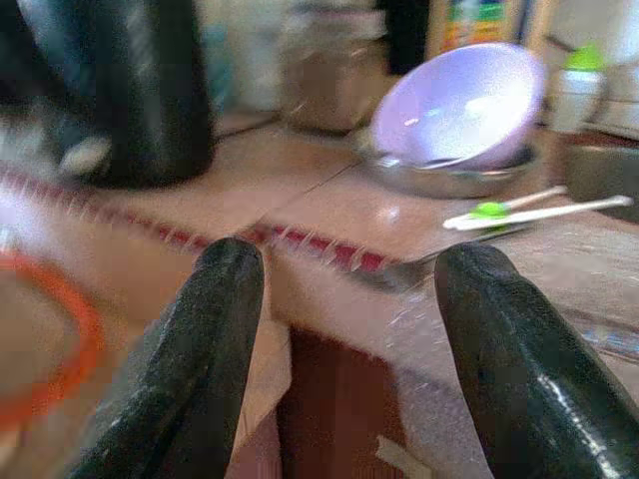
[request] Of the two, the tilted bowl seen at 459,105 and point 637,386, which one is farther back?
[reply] the tilted bowl seen at 459,105
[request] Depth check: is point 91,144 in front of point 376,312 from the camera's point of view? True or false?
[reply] false
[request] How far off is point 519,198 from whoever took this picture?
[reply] 353 mm
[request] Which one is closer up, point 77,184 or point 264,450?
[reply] point 77,184
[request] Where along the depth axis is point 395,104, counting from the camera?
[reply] 404 mm
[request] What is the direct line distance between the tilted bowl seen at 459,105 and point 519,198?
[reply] 115 mm
